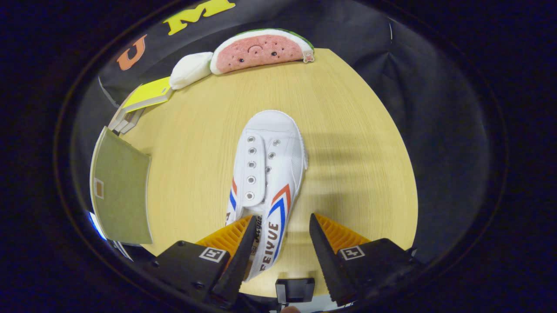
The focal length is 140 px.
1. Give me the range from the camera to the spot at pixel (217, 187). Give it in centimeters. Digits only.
19.3
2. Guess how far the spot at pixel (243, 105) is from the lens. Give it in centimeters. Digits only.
25.2
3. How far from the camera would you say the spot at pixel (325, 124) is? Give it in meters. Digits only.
0.210
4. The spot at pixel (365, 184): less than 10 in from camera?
yes
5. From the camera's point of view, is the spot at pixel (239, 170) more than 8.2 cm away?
yes
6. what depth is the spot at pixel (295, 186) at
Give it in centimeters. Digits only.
14.8
